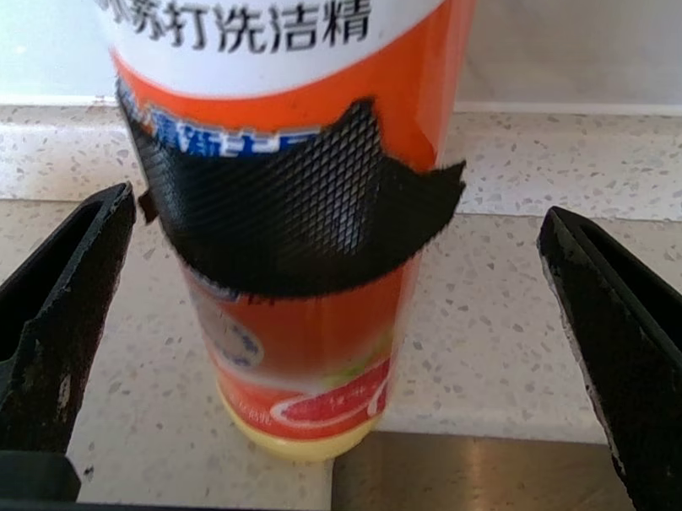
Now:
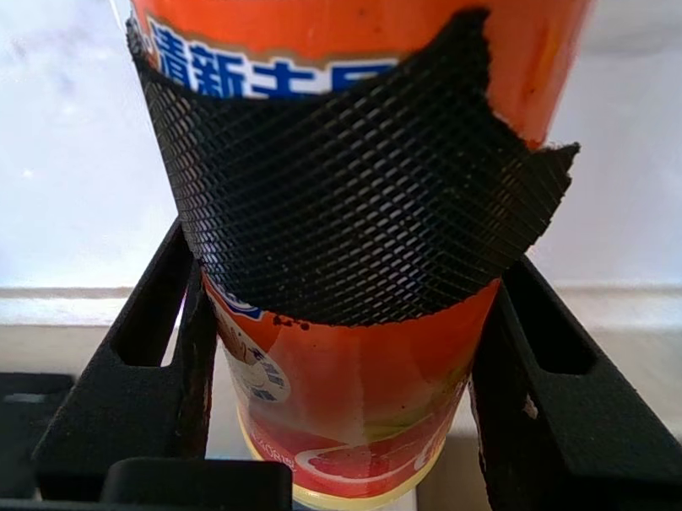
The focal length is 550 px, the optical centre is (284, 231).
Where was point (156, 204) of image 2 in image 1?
out of view
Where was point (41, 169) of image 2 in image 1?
out of view
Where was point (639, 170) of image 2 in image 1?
out of view
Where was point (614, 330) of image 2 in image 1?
out of view
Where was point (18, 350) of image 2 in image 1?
out of view
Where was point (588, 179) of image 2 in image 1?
out of view
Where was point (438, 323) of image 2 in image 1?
on the gripper
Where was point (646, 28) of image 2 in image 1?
out of view
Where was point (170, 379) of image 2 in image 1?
on the gripper
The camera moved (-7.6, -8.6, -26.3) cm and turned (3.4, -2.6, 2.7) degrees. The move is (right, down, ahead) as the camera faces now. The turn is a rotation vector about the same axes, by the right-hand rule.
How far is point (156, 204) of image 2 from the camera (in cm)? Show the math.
Same point in image 1: out of view, so can't triangulate
Depth by eye ≈ 42.9 cm
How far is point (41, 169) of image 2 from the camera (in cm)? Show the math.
Same point in image 1: out of view, so can't triangulate
Depth by eye ≈ 41.0 cm
